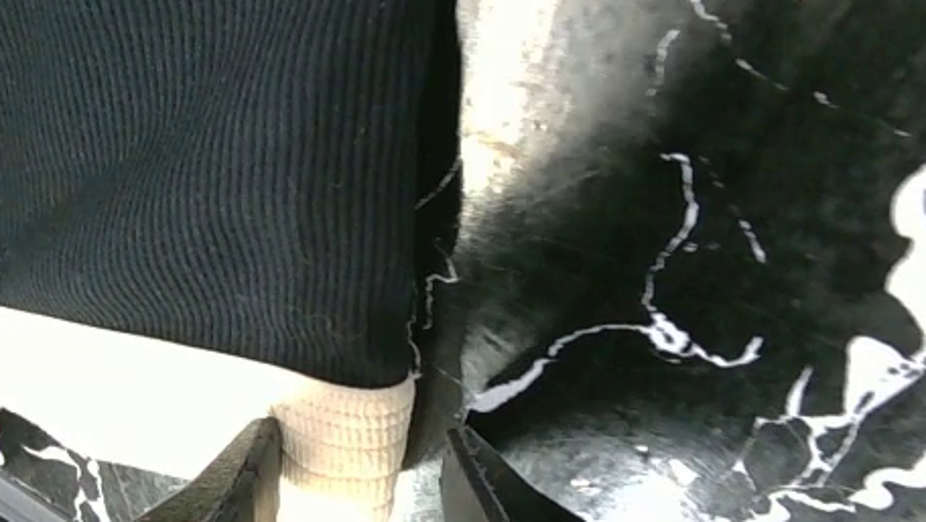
Prompt: Laying a cloth over one half of the frame, right or left, which half leaves the beige waistband at <130, 401> uncovered?
Response: right

Prompt: Mirror this picture across its horizontal midline: is the beige waistband at <130, 401> now right or left of centre?
Response: left

